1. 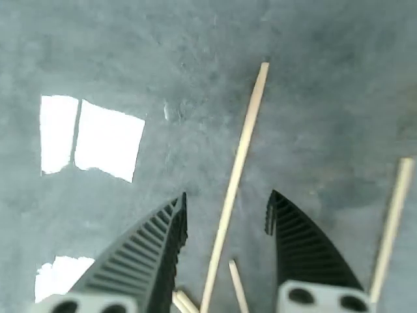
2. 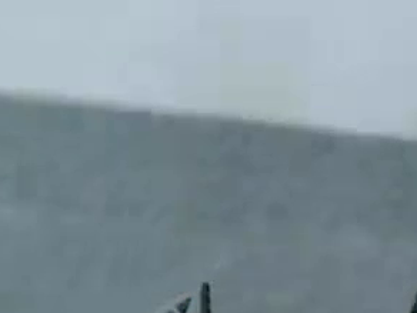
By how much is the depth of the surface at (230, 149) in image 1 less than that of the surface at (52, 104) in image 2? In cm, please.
29.3cm
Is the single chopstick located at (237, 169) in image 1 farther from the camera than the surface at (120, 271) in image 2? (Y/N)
N
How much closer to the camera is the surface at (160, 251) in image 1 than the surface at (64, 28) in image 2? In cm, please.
34.7cm
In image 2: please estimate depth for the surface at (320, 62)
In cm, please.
about 46.9cm
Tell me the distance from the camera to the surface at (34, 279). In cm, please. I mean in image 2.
about 36.0cm
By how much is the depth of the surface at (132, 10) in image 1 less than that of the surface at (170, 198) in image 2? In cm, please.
27.1cm
